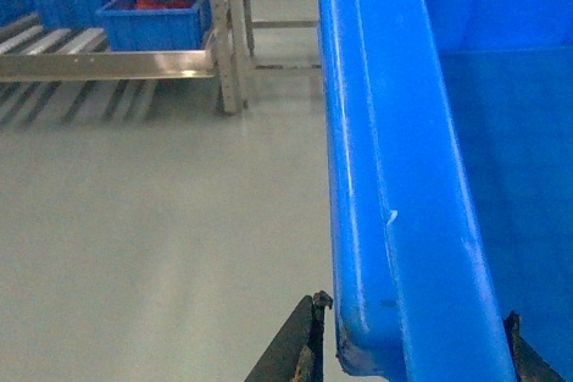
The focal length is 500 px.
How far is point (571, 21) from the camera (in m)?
0.291
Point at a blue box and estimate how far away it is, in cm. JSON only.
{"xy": [165, 34], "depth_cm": 167.6}
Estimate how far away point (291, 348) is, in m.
0.078
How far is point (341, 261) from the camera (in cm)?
8.7
